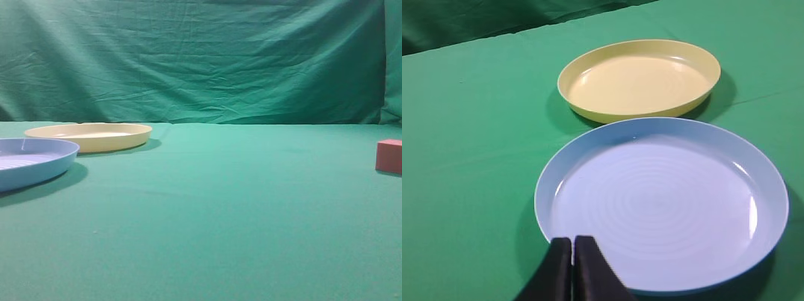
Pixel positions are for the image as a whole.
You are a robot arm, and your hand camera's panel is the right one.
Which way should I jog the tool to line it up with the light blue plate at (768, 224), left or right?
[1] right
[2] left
1
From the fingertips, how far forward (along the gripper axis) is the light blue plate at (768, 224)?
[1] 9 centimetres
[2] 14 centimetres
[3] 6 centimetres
2
